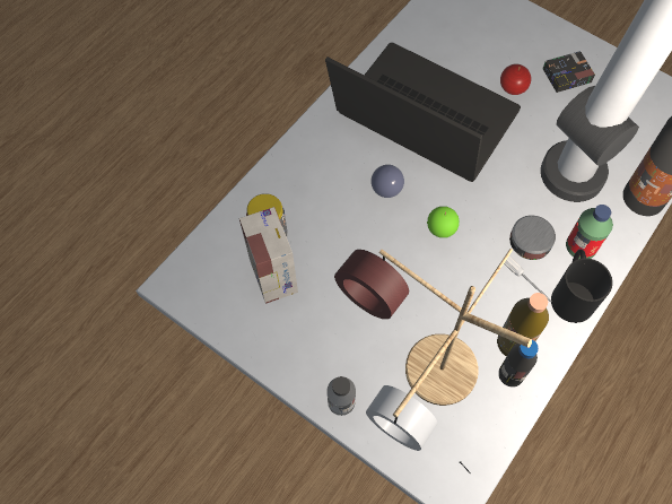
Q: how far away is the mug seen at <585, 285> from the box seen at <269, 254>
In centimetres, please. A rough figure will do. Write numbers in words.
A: Sixty-one centimetres.
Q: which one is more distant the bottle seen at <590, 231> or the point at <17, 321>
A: The point at <17, 321>.
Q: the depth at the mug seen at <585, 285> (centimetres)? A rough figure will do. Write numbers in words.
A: One hundred forty-three centimetres.
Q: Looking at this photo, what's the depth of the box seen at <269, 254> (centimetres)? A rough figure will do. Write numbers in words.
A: One hundred twenty-nine centimetres.
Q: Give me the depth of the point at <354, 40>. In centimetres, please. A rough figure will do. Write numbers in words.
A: Two hundred eighty-five centimetres.
